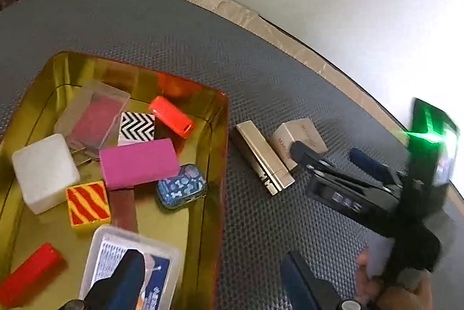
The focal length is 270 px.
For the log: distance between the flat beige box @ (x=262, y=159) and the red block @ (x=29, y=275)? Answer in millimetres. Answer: 234 mm
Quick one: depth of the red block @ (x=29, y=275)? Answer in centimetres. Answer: 14.2 cm
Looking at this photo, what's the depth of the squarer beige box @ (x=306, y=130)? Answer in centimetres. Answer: 27.4 cm
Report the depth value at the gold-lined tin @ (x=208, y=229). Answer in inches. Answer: 8.1 in
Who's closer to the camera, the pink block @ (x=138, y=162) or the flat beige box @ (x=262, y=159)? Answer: The pink block
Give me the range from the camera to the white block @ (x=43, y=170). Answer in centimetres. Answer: 17.4 cm
